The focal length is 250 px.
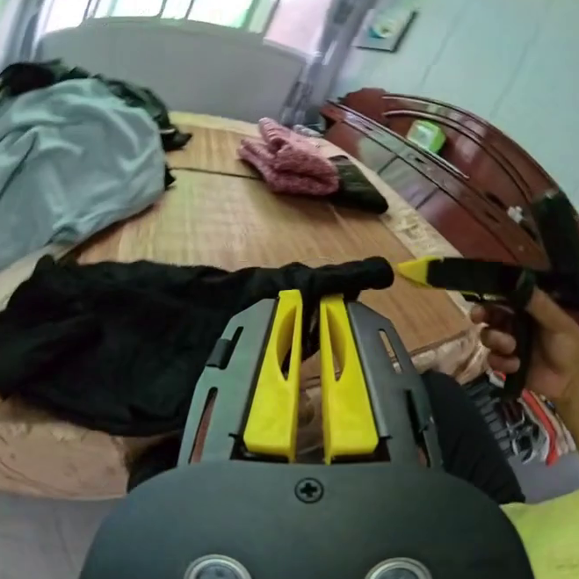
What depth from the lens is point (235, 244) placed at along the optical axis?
0.585 m

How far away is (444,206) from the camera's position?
1.086 m

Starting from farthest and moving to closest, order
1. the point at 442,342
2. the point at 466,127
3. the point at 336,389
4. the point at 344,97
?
1. the point at 344,97
2. the point at 466,127
3. the point at 442,342
4. the point at 336,389

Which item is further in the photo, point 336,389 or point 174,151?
point 174,151

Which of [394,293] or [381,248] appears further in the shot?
[381,248]

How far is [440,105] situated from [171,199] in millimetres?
1757

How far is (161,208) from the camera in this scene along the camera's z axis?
57.7cm

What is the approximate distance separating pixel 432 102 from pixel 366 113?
54.9 cm

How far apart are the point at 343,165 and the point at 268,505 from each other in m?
1.378

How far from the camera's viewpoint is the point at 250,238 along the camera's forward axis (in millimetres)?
625

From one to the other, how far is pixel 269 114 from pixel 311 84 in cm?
51.0

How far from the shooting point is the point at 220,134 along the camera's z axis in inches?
44.98

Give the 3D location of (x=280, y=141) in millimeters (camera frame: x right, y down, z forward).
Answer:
(-38, -521, 786)

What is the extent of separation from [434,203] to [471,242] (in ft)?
0.963

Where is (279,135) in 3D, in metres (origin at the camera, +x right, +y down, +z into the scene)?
(-0.044, -0.566, 0.817)

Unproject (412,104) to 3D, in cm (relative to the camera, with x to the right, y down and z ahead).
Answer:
(85.3, -134.2, 135.3)

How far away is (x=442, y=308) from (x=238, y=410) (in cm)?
83.6

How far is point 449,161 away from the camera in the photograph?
1.154m

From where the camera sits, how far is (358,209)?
1083 mm

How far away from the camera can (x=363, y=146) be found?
5.068 ft

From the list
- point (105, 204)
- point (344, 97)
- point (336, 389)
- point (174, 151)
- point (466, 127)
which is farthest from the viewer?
point (344, 97)

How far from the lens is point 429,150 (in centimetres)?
120.9
